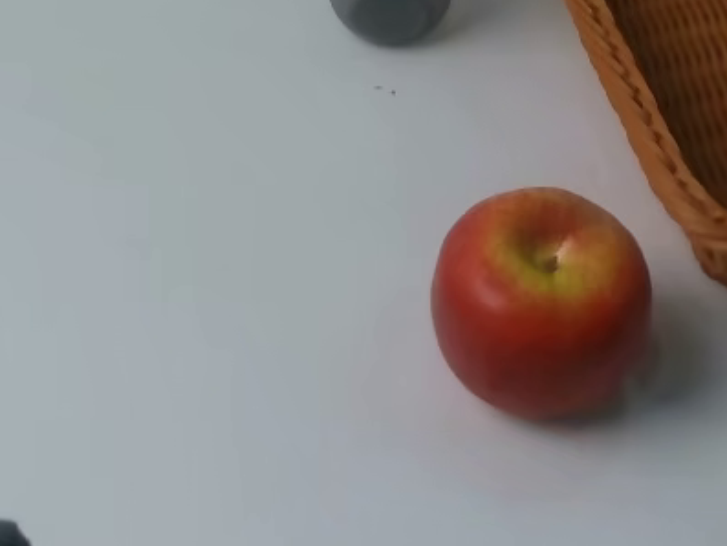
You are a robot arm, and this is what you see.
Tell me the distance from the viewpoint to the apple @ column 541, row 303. about 0.390 m
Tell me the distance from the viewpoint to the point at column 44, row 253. about 0.502 m
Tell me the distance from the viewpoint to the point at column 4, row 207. about 0.520 m
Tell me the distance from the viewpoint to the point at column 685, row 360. about 0.449 m
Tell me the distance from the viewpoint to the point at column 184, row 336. about 0.469 m
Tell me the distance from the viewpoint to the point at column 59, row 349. about 0.468 m
